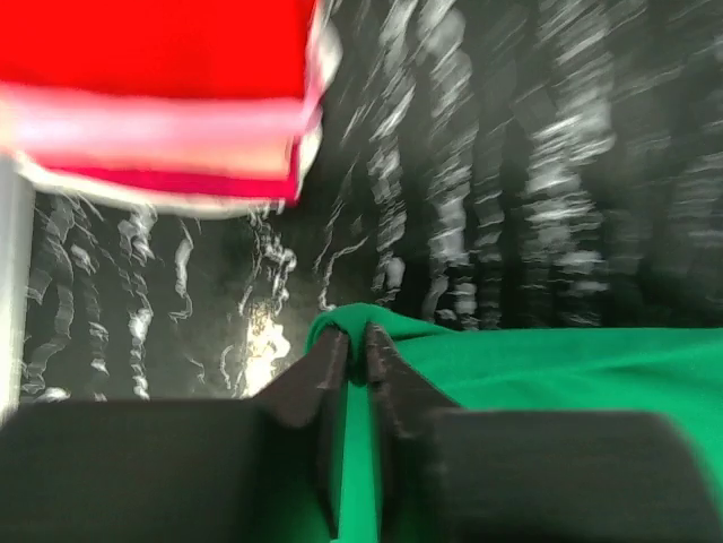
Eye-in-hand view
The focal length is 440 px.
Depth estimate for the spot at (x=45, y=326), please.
0.398 m
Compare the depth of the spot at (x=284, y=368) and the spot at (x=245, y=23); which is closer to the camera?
The spot at (x=245, y=23)
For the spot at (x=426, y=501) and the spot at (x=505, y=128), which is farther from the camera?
The spot at (x=505, y=128)
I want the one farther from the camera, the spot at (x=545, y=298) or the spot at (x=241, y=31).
The spot at (x=545, y=298)
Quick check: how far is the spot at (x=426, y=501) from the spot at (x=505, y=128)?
0.433 m
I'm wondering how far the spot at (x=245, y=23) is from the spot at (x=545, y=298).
0.339 m
